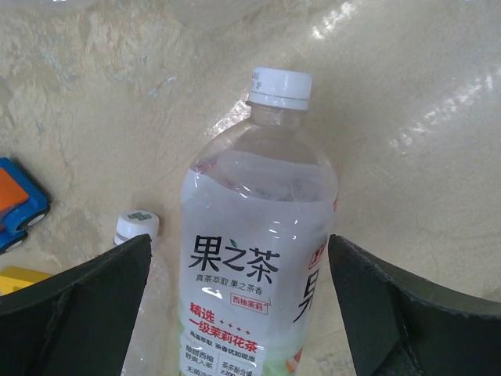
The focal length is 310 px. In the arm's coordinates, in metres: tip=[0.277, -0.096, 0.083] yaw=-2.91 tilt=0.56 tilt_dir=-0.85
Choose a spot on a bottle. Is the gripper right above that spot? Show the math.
Bottle: pixel (251, 320)
Where the gripper would land: (238, 240)
Gap right in the picture ≈ 0.011 m
Gap up in the picture ≈ -0.036 m
Picture right, in the arm's axes = (cos(yaw), sin(yaw)) = (cos(-2.91), sin(-2.91)) = (-0.973, -0.230)
Picture up, in the arm's axes = (-sin(yaw), cos(yaw)) = (0.230, -0.973)
Move = gap right · picture right + gap up · picture up = 0.011 · (-0.973, -0.230) + (-0.036) · (0.230, -0.973) = (-0.019, 0.032) m
Goal = tip + move = (0.277, -0.096) + (-0.019, 0.032) = (0.258, -0.064) m
Distance to move = √((-0.019)² + 0.032²) = 0.037 m
Lined up (within 0.02 m)? 0.037 ≥ 0.02, so no
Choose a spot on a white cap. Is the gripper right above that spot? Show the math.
White cap: pixel (277, 88)
Where the gripper would land: (238, 240)
Gap right in the picture ≈ 0.013 m
Gap up in the picture ≈ 0.070 m
Picture right, in the arm's axes = (cos(yaw), sin(yaw)) = (cos(-2.91), sin(-2.91)) = (-0.973, -0.230)
Picture up, in the arm's axes = (-sin(yaw), cos(yaw)) = (0.230, -0.973)
Move = gap right · picture right + gap up · picture up = 0.013 · (-0.973, -0.230) + 0.070 · (0.230, -0.973) = (0.003, -0.071) m
Goal = tip + move = (0.277, -0.096) + (0.003, -0.071) = (0.280, -0.167) m
Distance to move = √(0.003² + (-0.071)²) = 0.071 m
Lined up (within 0.02 m)? 0.071 ≥ 0.02, so no
